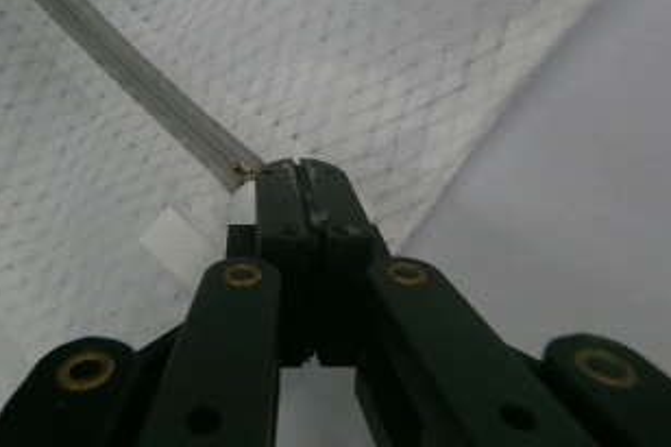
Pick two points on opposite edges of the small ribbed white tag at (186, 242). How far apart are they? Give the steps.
Physical size ≈ 1.3 cm
Edge pixels: (165, 265), (198, 231)
Size in the image = √((198 − 165)² + (265 − 231)²) = 47 px
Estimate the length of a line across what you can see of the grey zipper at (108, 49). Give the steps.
Physical size ≈ 1.2 cm
Edge pixels: (96, 62), (122, 36)
Size in the image = √((122 − 96)² + (62 − 36)²) = 37 px
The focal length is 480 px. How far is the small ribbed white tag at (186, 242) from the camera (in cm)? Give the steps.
Distance from the camera = focal length × physical size ÷ size in the image = 480 × 1.3 ÷ 47 = 13.3 cm
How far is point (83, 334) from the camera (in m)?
0.126
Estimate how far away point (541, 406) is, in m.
0.046
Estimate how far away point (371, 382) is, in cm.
7.1
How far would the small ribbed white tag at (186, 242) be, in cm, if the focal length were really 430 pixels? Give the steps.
Distance from the camera = focal length × physical size ÷ size in the image = 430 × 1.3 ÷ 47 = 11.9 cm
